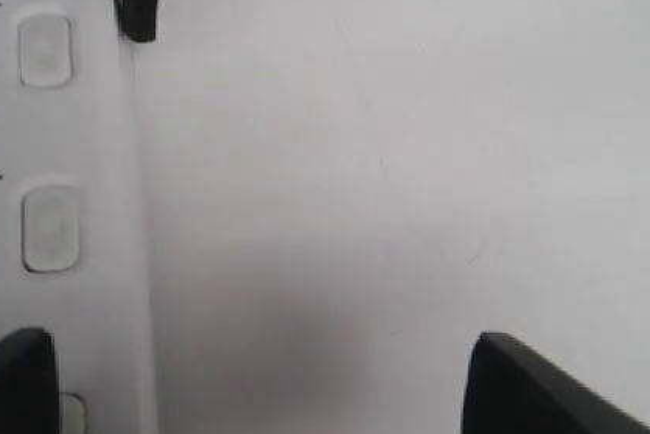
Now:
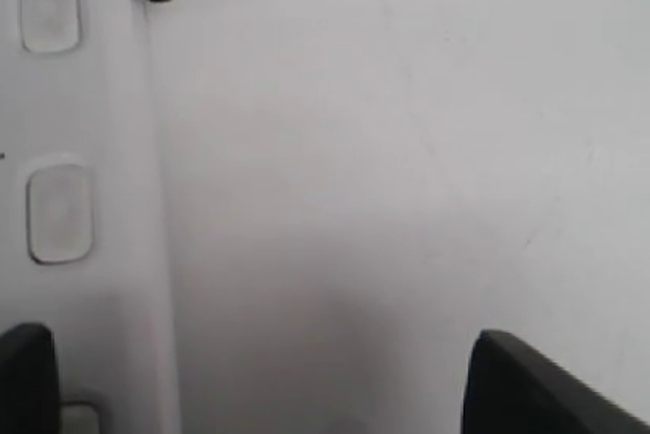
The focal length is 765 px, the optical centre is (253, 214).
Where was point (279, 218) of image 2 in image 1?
[249, 234]
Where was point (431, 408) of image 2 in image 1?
[384, 406]
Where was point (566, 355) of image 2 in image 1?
hidden
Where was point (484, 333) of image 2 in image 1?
on the gripper
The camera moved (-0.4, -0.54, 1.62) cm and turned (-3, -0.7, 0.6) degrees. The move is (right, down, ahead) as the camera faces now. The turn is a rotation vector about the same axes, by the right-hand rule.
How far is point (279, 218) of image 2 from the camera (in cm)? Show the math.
Match in image 1: (249, 234)
Lens distortion: small
Without the rotation = (249, 234) rotated by (3, 0.7, -0.6) degrees = (258, 194)
Disparity in y = 194 - 218 = -24 px
Pixels from centre = 194 - 214 = -20 px
Depth = (focal length · move down - pixels from centre · move ahead) / disparity = (765 · (-0.54) - (-20) · 1.62) / (-24) = (-413.1 - (-32.4)) / (-24) = -380.7 / (-24) = 15.9 cm
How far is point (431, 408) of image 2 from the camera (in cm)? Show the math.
Match in image 1: (384, 406)
Lens distortion: small
Without the rotation = (384, 406) rotated by (3, 0.7, -0.6) degrees = (394, 363)
Disparity in y = 363 - 408 = -45 px
Pixels from centre = 363 - 214 = 149 px
Depth = (focal length · move down - pixels from centre · move ahead) / disparity = (765 · (-0.54) - 149 · 1.62) / (-45) = (-413.1 - 241.38) / (-45) = -654.48 / (-45) = 14.5 cm
